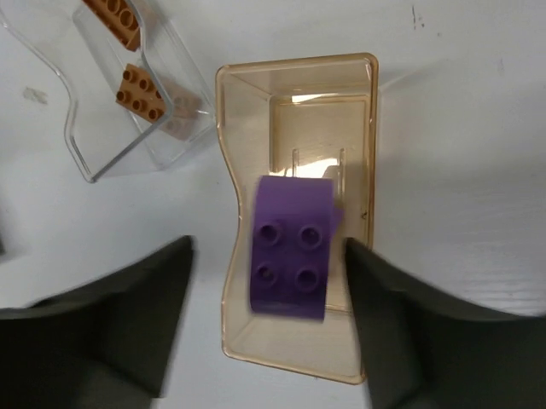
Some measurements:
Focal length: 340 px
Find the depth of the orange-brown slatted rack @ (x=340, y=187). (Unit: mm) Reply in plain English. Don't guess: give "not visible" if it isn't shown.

not visible

